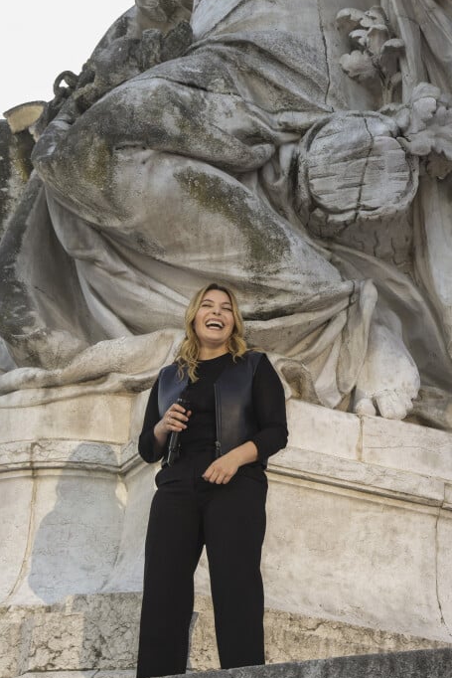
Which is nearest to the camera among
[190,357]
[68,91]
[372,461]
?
[190,357]

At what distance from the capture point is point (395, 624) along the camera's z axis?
20.5 feet

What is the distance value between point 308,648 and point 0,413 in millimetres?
1751

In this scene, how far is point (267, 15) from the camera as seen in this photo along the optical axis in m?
7.77

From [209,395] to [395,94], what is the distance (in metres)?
2.62

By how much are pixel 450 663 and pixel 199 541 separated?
1298 mm

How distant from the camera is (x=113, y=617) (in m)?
5.98

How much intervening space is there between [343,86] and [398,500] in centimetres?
198

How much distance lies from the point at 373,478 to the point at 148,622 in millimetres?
1517

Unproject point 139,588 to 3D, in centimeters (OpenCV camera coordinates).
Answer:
(-30, 85, 613)

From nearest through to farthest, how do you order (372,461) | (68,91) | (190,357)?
(190,357), (372,461), (68,91)

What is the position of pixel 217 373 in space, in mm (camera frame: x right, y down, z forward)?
(-28, 106, 5519)

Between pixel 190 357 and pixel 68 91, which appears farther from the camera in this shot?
pixel 68 91

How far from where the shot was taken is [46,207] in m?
7.57

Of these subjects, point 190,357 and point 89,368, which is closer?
point 190,357

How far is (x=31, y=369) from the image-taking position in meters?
7.09

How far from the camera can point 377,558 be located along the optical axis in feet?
21.2

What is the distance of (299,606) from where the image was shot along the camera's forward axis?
618 centimetres

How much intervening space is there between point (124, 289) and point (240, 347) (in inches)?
64.5

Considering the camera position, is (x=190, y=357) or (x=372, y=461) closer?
(x=190, y=357)

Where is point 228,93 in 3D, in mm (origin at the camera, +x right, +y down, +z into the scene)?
(12, -993, 7249)

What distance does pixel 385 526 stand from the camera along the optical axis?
6526 mm

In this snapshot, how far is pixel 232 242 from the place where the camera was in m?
6.95
